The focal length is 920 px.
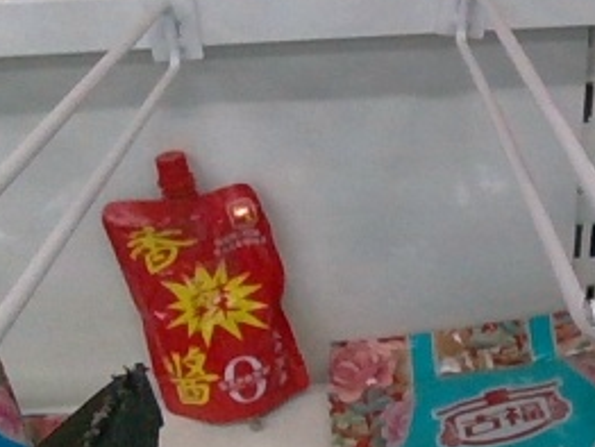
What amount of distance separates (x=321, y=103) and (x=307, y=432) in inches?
8.06

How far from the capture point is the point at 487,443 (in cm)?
48.8

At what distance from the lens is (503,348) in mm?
568

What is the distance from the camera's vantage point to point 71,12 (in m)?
0.453

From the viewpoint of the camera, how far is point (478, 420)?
0.506m

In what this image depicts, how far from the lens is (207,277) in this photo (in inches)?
21.78

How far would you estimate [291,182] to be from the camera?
532mm

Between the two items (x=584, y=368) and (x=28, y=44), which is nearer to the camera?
(x=28, y=44)

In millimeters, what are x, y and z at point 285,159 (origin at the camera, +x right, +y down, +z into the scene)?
(-6, -36, 525)

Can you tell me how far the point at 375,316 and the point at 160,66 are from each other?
0.206 meters

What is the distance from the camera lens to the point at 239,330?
0.558 m

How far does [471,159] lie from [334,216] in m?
0.087

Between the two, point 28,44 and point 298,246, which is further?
point 298,246

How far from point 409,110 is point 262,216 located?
0.343ft

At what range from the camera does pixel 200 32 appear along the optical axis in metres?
0.456

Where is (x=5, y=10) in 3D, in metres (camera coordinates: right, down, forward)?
(-0.135, -0.101, 0.455)
